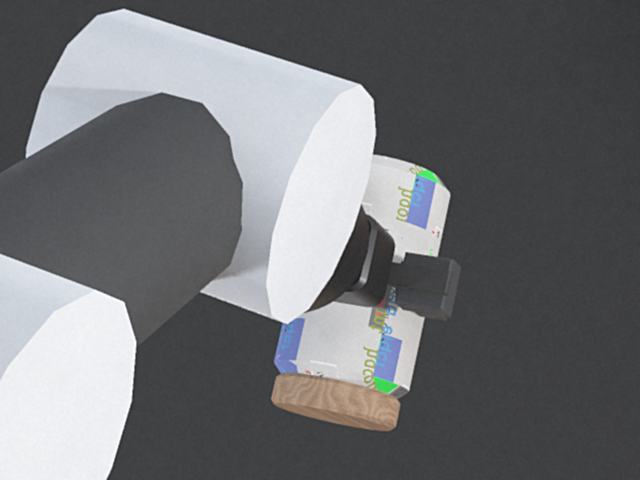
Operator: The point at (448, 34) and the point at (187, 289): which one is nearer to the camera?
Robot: point at (187, 289)
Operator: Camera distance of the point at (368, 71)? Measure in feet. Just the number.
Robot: 9.0
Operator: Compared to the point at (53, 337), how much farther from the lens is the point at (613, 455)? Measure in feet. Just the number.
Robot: 5.8
